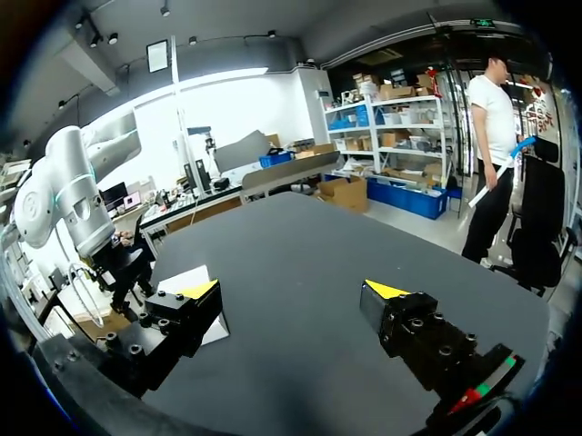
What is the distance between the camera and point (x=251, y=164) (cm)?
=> It's roughly 294.3 cm from the lens.
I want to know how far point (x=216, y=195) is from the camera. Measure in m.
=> Looks like 1.488 m.
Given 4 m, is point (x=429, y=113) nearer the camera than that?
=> Yes
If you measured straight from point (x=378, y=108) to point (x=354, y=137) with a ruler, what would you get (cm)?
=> The distance is about 74.2 cm.
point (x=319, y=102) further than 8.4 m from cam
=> No
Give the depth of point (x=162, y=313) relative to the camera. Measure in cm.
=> 6.2 cm from the camera.
